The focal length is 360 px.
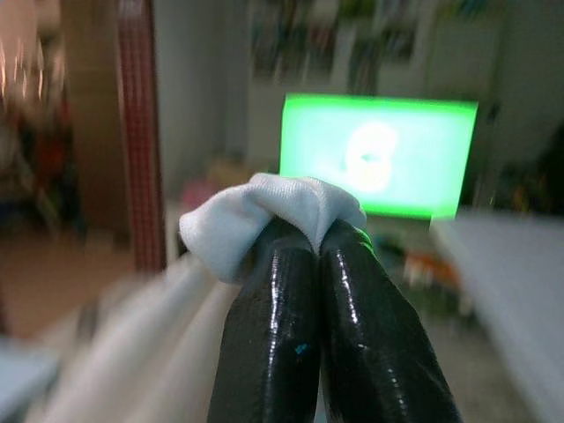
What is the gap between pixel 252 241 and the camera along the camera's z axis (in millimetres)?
91

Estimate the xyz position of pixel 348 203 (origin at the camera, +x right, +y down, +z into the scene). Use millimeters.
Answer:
(18, -3, 98)

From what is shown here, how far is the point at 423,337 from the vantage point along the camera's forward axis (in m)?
0.061

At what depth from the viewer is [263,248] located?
83mm

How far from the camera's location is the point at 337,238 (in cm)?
7.7

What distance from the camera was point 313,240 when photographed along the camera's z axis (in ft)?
0.268

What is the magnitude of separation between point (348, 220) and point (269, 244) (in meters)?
0.026

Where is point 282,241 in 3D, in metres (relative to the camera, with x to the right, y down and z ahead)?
(0.000, 0.006, 0.078)

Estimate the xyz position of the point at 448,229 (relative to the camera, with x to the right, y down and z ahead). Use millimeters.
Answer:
(429, 43, 918)

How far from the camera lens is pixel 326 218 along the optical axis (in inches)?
3.42

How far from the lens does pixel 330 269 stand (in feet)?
0.229

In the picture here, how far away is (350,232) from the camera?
0.263ft

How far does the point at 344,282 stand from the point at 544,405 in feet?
1.506

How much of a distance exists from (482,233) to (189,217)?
37.31 inches

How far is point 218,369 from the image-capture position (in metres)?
0.062

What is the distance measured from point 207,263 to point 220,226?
1.1cm

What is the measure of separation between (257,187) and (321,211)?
0.018 meters
